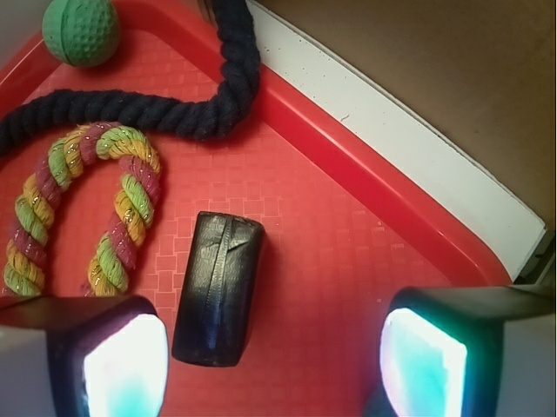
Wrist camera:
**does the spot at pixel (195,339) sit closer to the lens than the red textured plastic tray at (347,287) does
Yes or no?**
Yes

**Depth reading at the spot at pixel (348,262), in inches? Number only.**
5.1

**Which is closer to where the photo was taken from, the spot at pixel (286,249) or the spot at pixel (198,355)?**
spot at pixel (198,355)

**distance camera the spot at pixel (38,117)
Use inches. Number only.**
5.6

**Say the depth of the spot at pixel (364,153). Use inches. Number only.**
4.9

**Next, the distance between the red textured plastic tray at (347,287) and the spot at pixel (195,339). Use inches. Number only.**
2.8

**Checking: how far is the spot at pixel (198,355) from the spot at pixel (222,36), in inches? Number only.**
5.3

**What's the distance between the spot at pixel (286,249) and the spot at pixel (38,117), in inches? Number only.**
5.7

